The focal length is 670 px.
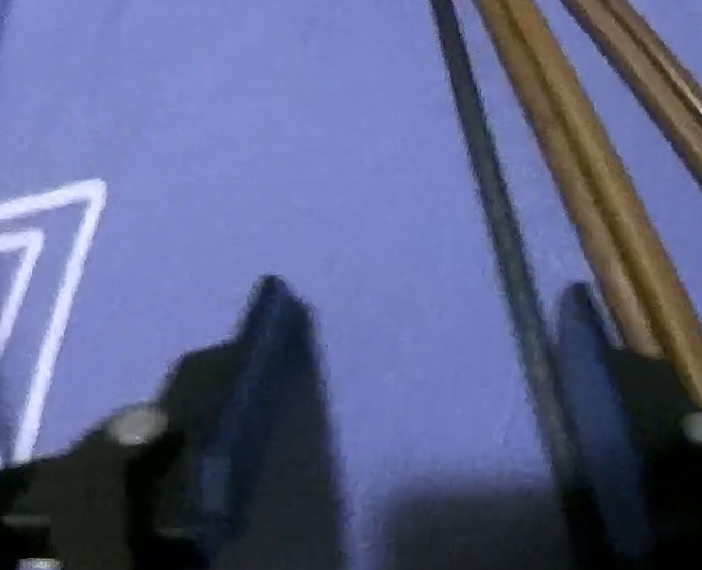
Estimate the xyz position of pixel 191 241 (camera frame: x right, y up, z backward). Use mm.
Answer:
(-34, 8, -140)

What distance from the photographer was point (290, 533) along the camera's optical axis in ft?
0.393

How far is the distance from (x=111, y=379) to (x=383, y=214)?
6.7 cm

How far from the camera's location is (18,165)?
150mm

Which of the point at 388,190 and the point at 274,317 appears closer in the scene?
the point at 274,317

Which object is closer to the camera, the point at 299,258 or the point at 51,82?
the point at 299,258

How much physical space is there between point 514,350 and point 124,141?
0.100m

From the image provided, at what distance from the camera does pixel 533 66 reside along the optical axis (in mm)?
143

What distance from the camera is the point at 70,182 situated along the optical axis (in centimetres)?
14.8

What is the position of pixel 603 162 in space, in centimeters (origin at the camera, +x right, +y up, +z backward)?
(5.3, 2.5, -13.1)

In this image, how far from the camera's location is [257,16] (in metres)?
0.160

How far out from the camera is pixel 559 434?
0.121 m

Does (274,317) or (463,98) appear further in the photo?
(463,98)

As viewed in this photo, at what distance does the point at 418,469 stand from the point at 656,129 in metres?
0.092

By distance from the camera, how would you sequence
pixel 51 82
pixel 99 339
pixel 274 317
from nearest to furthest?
pixel 274 317 < pixel 99 339 < pixel 51 82

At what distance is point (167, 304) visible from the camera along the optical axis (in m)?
0.136

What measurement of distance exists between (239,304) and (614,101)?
96 millimetres

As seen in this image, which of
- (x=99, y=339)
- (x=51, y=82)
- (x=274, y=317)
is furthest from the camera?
(x=51, y=82)

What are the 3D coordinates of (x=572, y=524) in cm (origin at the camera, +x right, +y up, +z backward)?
(3.9, -4.6, -11.5)

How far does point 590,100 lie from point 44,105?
13.5 centimetres

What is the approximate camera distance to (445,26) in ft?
0.504

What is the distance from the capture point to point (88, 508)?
0.239 ft
